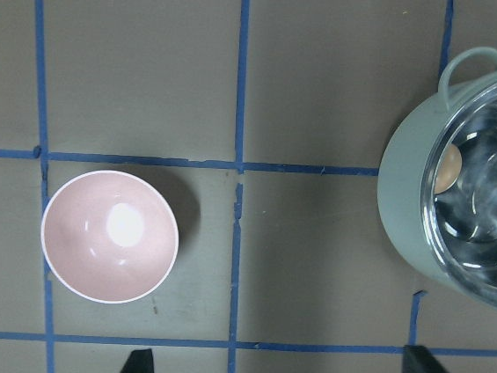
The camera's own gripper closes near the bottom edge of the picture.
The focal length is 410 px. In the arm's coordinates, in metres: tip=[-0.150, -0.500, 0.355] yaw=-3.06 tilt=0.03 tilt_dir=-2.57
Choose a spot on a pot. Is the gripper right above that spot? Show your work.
Pot: pixel (456, 230)
Where the gripper would land: (248, 229)
Gap right in the image ≈ 0.246 m
Gap up in the image ≈ -0.001 m
Image right, in the arm's axes = (cos(yaw), sin(yaw)) = (cos(-3.06), sin(-3.06)) = (-0.997, -0.082)
Image up, in the arm's axes = (-sin(yaw), cos(yaw)) = (0.082, -0.997)
Move = gap right * image right + gap up * image up = 0.246 * (-0.997, -0.082) + (-0.001) * (0.082, -0.997) = (-0.245, -0.019) m
Target = tip + move = (-0.150, -0.500) + (-0.245, -0.019) = (-0.395, -0.519) m
Distance to move = sqrt((-0.245)^2 + (-0.019)^2) = 0.246 m
Lined up (within 0.02 m)? 0.246 >= 0.02, so no
